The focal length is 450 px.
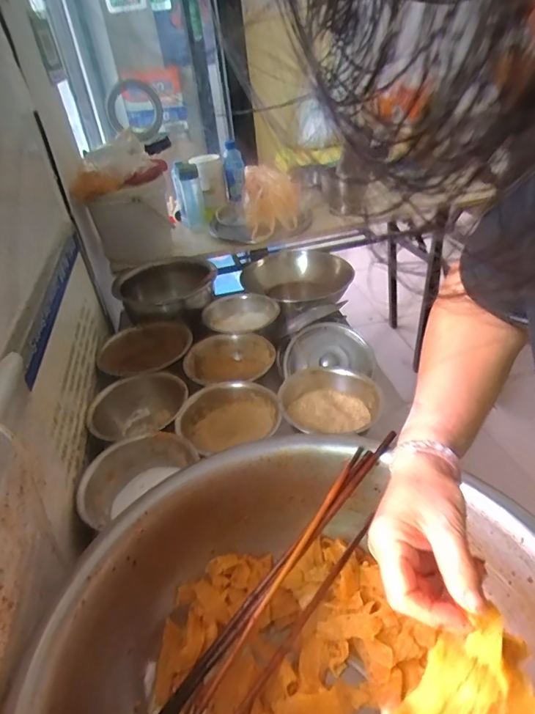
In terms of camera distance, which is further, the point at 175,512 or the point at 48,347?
the point at 48,347

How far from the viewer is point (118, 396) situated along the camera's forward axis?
888 mm

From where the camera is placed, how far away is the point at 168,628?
0.57 m

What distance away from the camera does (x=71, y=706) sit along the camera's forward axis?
1.449ft

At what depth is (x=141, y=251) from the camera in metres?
1.45

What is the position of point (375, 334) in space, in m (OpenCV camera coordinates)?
(0.525, -0.108, 2.177)

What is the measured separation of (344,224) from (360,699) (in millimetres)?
1215

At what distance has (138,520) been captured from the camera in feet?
1.76

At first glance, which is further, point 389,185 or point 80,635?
point 389,185

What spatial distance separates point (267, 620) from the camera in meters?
0.57

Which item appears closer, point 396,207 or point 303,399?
point 303,399

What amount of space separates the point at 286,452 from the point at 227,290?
0.98 meters

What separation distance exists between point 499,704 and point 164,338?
0.93m

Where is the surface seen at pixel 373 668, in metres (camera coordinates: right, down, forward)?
(0.122, 0.359, 0.516)

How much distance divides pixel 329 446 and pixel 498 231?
0.33m

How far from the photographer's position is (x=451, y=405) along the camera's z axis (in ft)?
1.24

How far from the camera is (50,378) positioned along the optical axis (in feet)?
2.32

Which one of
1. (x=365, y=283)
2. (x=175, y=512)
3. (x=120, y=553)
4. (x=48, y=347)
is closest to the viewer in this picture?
(x=120, y=553)

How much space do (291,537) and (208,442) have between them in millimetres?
237

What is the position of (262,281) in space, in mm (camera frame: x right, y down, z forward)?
(-14, -227, 1355)

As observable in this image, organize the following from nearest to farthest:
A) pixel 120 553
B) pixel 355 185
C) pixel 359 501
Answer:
pixel 120 553
pixel 359 501
pixel 355 185

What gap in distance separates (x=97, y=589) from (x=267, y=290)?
3.315 feet

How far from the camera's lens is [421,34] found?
1.30 meters
